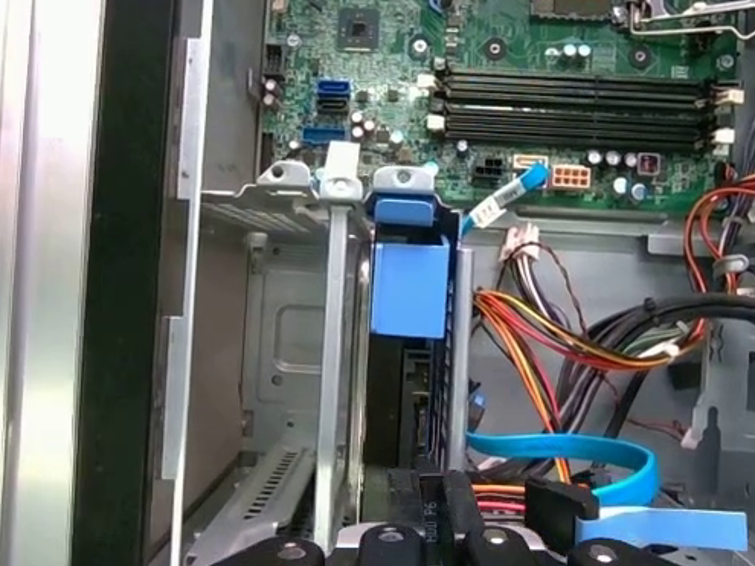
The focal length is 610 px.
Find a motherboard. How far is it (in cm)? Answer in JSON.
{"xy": [452, 34], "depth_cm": 31.4}
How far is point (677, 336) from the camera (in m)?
0.293
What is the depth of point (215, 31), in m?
0.244
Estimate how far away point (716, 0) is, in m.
0.306
